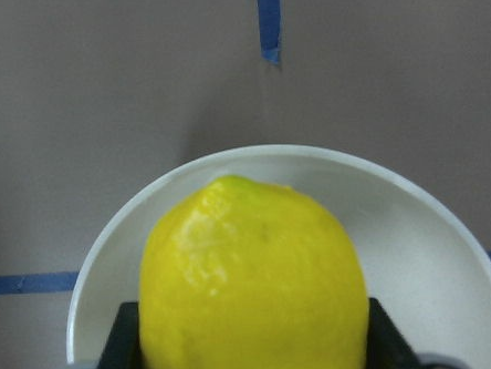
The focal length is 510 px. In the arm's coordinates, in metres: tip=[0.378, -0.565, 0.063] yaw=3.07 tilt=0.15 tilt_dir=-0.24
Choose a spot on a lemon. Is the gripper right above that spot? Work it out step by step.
Lemon: at (254, 306)
Where the gripper would land: (247, 326)
Gap right in the picture ≈ 0.005 m
Gap up in the picture ≈ 0.022 m
Picture right, in the arm's axes = (cos(yaw), sin(yaw)) = (cos(3.07), sin(3.07)) = (-0.997, 0.072)
Picture up, in the arm's axes = (-sin(yaw), cos(yaw)) = (-0.072, -0.997)
Move = gap right · picture right + gap up · picture up = 0.005 · (-0.997, 0.072) + 0.022 · (-0.072, -0.997) = (-0.007, -0.022) m
New position = tip + move = (0.378, -0.565) + (-0.007, -0.022) = (0.371, -0.587) m
Length of the move = √((-0.007)² + (-0.022)²) = 0.023 m
Lined up (within 0.02 m)? 0.023 ≥ 0.02, so no
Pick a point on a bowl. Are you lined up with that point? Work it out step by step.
Bowl: at (434, 278)
Where the gripper would land: (247, 326)
Gap right in the picture ≈ 0.074 m
Gap up in the picture ≈ -0.007 m (as if seen from straight overhead; perspective puts the point's pixel above the landing spot)
Picture right, in the arm's axes = (cos(yaw), sin(yaw)) = (cos(3.07), sin(3.07)) = (-0.997, 0.072)
Picture up, in the arm's axes = (-sin(yaw), cos(yaw)) = (-0.072, -0.997)
Move = gap right · picture right + gap up · picture up = 0.074 · (-0.997, 0.072) + (-0.007) · (-0.072, -0.997) = (-0.073, 0.012) m
New position = tip + move = (0.378, -0.565) + (-0.073, 0.012) = (0.305, -0.553) m
Length of the move = √((-0.073)² + 0.012²) = 0.074 m
Lined up (within 0.02 m)? 0.074 ≥ 0.02, so no
